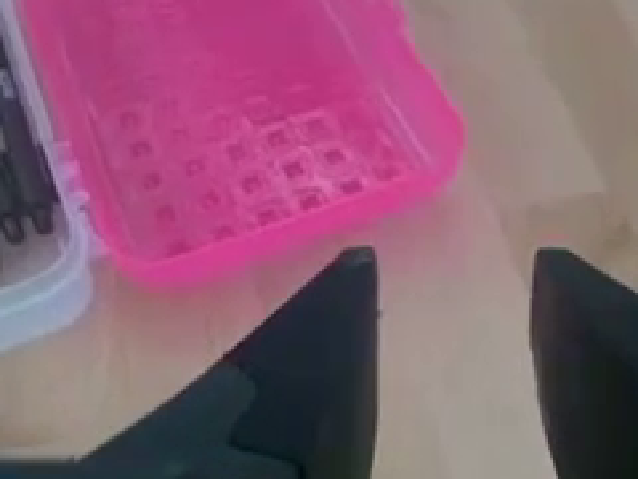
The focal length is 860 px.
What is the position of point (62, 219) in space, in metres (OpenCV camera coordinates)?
(-0.091, -0.008, 0.314)

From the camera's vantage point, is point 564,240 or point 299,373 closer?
point 299,373

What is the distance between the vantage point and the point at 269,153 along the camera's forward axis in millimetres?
335

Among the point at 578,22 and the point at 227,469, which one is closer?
the point at 227,469

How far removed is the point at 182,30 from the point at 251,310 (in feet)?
0.467

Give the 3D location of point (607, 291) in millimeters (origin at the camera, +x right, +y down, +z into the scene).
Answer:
(31, 5, 90)

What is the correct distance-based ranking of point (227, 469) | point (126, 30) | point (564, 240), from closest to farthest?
point (227, 469) < point (564, 240) < point (126, 30)

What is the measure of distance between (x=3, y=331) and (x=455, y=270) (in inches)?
5.94

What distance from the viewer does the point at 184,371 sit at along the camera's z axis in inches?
11.38

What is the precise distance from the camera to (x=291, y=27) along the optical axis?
0.375 meters

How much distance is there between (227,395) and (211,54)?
313mm

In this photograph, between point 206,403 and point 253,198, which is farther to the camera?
point 253,198

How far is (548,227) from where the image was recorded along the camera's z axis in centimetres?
31.9

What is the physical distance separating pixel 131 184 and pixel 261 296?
69 millimetres

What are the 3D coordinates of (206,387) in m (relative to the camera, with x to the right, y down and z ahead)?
(-0.009, 0.012, 0.072)

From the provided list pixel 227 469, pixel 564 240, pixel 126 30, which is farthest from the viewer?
pixel 126 30

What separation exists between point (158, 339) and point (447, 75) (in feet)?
0.544

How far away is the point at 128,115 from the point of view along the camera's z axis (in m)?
0.347

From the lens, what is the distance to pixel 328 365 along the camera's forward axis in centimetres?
7.5

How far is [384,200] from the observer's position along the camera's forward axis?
0.297 metres

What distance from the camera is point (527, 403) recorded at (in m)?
0.280

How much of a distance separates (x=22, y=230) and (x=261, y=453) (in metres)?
0.271

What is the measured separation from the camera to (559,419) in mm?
94
